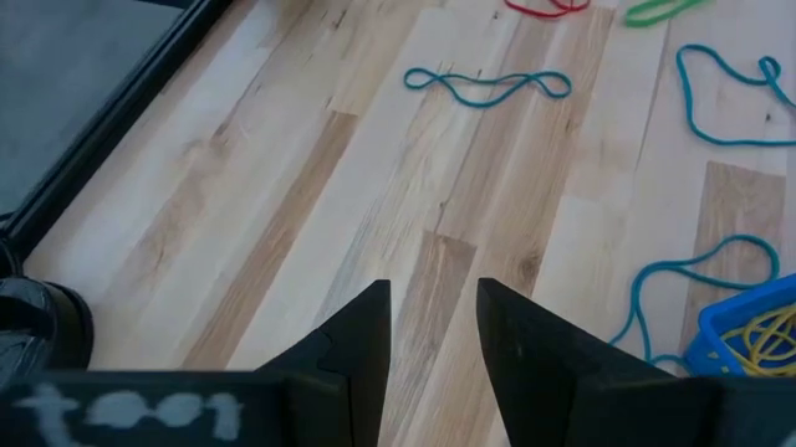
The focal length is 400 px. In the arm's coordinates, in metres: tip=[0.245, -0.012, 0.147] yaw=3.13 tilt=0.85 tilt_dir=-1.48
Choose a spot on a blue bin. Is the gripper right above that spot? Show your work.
Blue bin: at (725, 316)
Spot straight below the gripper: (447, 379)
Gap right in the image ≈ 0.137 m
Gap up in the image ≈ 0.021 m
Image right, in the arm's axes = (cos(yaw), sin(yaw)) = (cos(3.13), sin(3.13)) = (-1.000, 0.012)
Image up, in the arm's axes = (-sin(yaw), cos(yaw)) = (-0.012, -1.000)
Move = gap right * image right + gap up * image up = 0.137 * (-1.000, 0.012) + 0.021 * (-0.012, -1.000) = (-0.137, -0.019) m
New position = tip + move = (0.245, -0.012) + (-0.137, -0.019) = (0.108, -0.031) m
Length of the move = sqrt((-0.137)^2 + (-0.019)^2) = 0.138 m
Lined up (within 0.02 m)? 0.138 >= 0.02, so no
